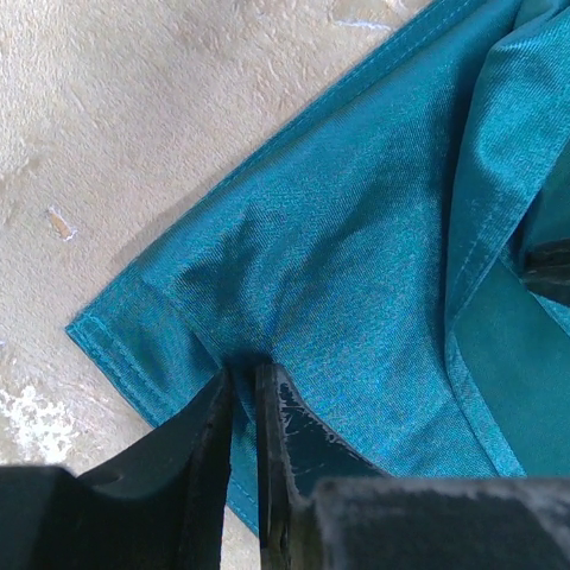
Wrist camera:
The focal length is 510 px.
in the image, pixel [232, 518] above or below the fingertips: below
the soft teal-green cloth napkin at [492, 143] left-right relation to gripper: right
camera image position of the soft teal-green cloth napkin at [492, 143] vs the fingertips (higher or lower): higher
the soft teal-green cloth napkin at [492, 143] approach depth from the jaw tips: 38 mm
